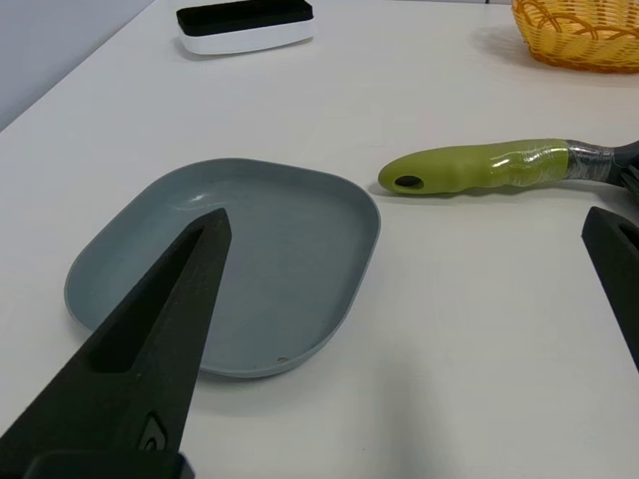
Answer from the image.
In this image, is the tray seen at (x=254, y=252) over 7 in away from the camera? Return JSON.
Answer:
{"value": true}
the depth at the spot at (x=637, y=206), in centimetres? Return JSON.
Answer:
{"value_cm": 26.5}
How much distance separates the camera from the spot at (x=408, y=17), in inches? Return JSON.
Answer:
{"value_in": 21.0}
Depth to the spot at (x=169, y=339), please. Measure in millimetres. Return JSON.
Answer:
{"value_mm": 84}
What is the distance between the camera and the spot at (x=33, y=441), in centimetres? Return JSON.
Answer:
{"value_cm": 6.6}
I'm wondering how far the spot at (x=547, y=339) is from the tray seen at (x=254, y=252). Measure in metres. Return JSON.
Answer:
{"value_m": 0.149}
